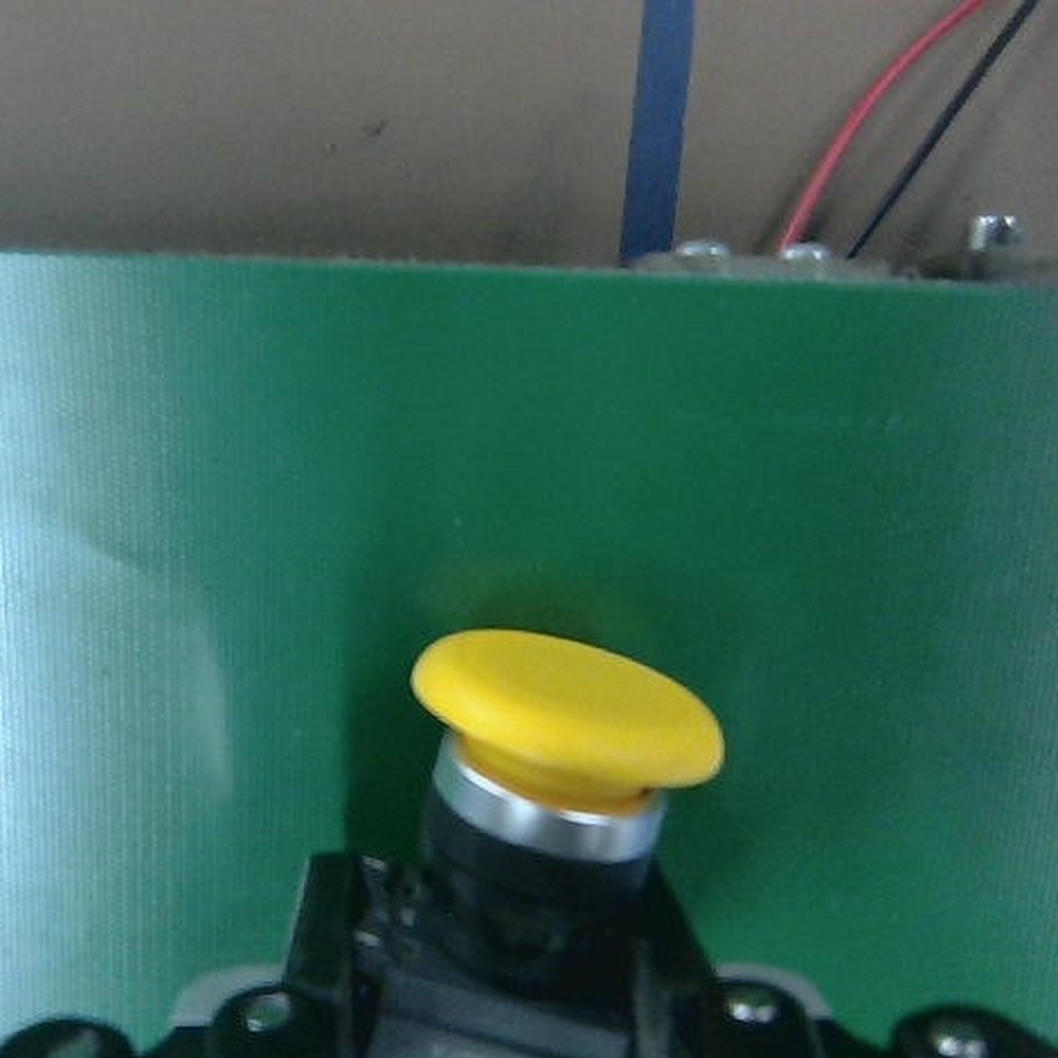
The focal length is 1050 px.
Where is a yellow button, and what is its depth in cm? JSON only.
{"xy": [566, 721], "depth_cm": 13.2}
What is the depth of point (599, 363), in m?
0.14
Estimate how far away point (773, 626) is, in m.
0.15
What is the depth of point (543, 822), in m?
0.13
